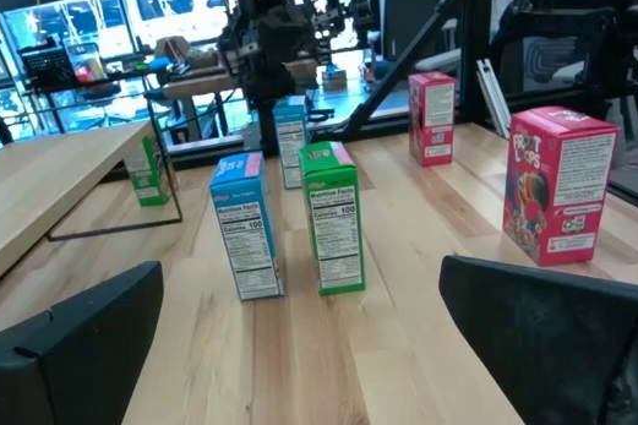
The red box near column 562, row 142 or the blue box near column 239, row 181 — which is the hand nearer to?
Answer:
the blue box
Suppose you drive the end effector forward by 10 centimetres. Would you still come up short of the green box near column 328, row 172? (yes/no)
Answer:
yes
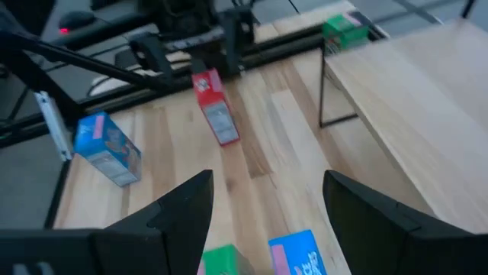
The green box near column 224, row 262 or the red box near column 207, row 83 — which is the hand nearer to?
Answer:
the green box
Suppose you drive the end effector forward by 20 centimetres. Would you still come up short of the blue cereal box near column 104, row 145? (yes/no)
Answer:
yes
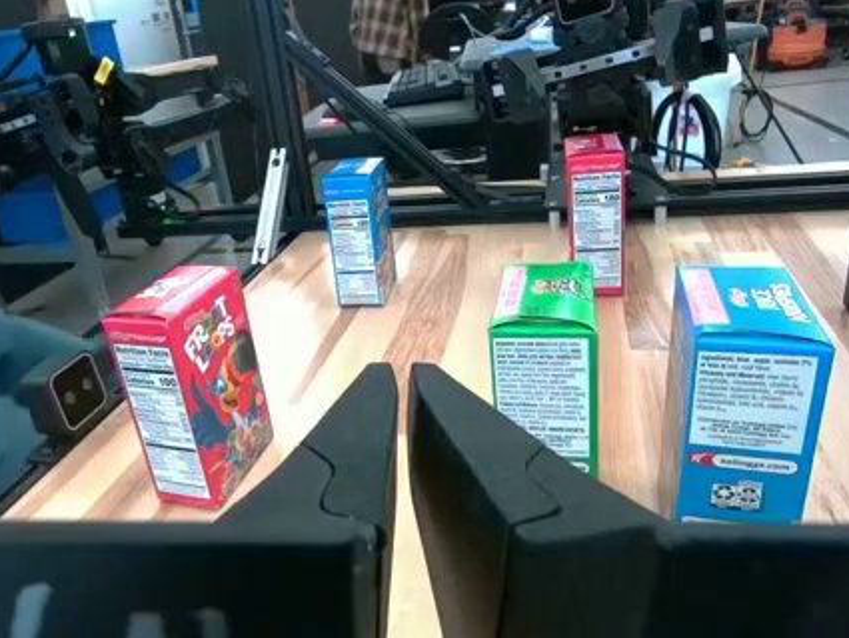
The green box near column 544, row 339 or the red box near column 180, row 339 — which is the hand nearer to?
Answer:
the green box
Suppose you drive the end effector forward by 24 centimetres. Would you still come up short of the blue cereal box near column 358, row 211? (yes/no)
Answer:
yes
